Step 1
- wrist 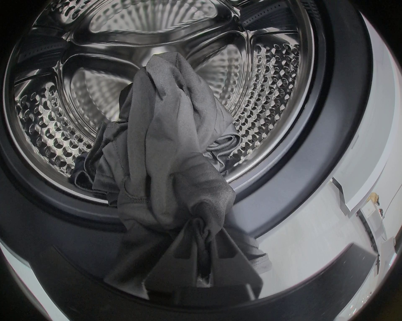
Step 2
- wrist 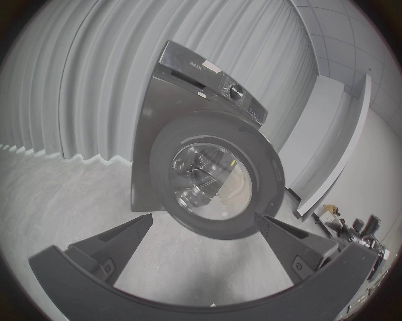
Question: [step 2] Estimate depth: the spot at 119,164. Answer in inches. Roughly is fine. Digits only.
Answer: 33

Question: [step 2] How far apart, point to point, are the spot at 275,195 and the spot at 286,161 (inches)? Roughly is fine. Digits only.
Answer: 98

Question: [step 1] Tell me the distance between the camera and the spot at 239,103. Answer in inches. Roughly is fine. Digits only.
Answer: 12

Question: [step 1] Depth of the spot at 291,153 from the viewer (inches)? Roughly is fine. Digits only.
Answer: 4

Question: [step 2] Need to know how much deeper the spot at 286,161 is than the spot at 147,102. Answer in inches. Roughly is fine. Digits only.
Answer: 69

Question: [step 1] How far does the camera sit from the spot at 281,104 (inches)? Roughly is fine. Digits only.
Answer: 7

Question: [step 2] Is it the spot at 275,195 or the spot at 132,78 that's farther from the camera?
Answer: spot at 132,78

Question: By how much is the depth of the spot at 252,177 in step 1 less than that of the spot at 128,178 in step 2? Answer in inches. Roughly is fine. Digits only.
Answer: 25

